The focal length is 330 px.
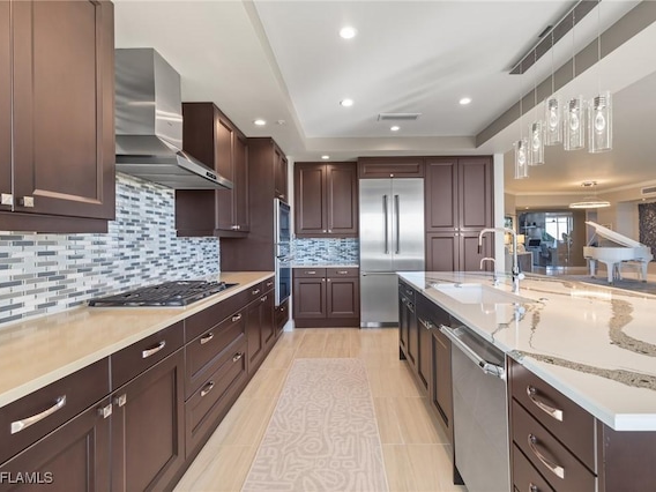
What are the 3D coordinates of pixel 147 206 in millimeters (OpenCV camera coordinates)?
(-1332, -294, 2530)

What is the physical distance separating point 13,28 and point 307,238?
4171 millimetres

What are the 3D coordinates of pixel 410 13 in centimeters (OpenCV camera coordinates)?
(51, -144, 204)

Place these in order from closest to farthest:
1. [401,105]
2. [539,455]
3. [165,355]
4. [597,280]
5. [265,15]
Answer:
1. [539,455]
2. [165,355]
3. [265,15]
4. [401,105]
5. [597,280]

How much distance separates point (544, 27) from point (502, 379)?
2334 millimetres

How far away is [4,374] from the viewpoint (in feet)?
3.05

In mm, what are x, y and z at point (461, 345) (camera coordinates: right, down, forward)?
(564, 422, 1379)

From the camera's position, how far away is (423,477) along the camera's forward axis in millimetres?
1703

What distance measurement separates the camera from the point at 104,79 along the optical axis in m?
1.54

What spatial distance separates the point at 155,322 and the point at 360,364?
7.57ft

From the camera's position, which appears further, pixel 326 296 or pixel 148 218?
pixel 326 296

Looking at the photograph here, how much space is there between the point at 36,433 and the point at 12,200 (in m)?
0.72

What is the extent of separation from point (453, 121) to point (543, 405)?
3.74 meters

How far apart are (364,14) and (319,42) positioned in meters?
0.41

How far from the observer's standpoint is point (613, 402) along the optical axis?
649 millimetres

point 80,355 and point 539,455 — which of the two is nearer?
point 539,455

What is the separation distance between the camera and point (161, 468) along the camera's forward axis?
1.51 m

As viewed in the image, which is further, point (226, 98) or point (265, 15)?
point (226, 98)

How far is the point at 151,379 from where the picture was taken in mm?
1424

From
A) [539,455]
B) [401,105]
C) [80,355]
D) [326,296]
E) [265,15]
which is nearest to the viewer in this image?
[539,455]

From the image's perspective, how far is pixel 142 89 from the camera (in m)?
2.12

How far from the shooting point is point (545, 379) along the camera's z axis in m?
0.83

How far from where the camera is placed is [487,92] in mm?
3144
